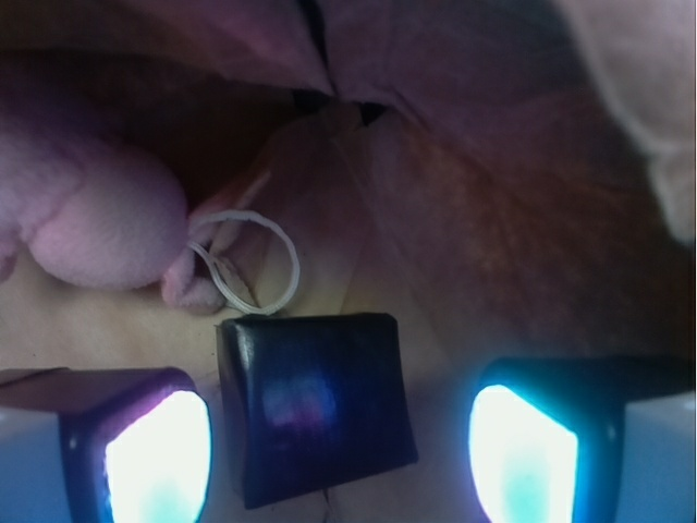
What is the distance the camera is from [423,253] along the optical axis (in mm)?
122

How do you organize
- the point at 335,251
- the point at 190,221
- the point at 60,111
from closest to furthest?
the point at 60,111
the point at 190,221
the point at 335,251

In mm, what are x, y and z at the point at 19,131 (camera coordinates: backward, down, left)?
(-65, -27, 62)

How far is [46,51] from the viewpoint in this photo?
0.071m

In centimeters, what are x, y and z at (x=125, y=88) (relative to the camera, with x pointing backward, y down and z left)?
(-9.9, -5.1, 5.9)

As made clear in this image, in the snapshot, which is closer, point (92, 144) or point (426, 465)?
point (92, 144)

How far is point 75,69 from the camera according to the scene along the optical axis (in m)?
0.078

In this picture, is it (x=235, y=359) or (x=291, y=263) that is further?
(x=291, y=263)

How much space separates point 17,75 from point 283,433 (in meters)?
0.096

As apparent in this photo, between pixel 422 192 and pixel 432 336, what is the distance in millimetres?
48

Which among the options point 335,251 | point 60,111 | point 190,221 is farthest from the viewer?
point 335,251

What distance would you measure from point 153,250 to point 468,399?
107 mm

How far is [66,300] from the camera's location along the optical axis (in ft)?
0.341

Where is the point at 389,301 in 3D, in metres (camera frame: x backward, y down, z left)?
(-0.121, 0.011, -0.019)

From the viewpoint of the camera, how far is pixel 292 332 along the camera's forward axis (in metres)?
0.089

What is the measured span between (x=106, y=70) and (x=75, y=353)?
0.080 metres

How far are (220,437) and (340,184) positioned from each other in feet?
0.291

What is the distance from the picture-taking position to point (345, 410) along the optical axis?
0.089 meters

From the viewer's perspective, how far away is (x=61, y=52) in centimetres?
7.3

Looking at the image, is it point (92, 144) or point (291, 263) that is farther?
point (291, 263)

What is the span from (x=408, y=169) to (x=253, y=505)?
10.1 centimetres

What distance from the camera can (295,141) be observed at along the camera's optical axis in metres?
0.119

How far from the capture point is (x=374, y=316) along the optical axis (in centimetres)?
9.9
